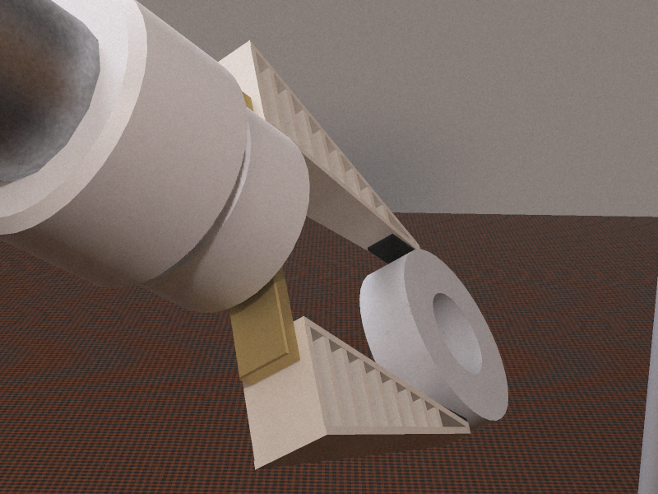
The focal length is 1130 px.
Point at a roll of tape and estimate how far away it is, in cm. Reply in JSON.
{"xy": [421, 343], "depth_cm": 37.6}
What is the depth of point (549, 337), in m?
2.908
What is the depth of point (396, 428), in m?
0.329
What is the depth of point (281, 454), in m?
0.295
